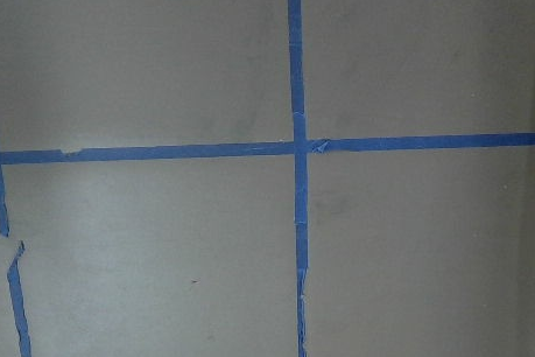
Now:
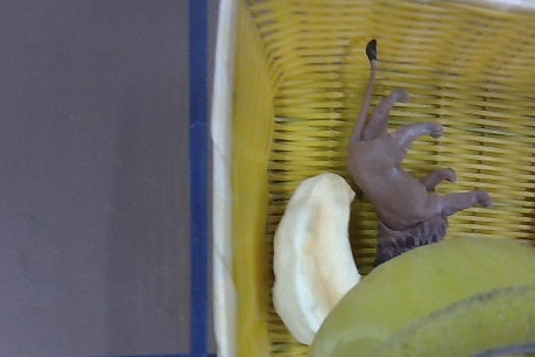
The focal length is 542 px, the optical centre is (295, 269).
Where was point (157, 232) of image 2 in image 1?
out of view
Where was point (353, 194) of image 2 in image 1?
out of view
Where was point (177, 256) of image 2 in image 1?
out of view
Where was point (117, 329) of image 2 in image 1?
out of view
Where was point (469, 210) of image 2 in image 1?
out of view
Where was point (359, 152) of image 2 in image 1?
out of view
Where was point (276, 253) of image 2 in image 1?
out of view
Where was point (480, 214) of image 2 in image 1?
out of view
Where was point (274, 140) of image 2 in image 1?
out of view
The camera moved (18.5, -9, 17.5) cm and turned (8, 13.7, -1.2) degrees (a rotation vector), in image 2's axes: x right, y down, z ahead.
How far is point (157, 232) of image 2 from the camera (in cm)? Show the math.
Match in image 1: out of view, so can't triangulate
Depth ≈ 29.8 cm
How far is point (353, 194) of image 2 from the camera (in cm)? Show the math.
Match in image 1: out of view, so can't triangulate
Depth ≈ 29.7 cm
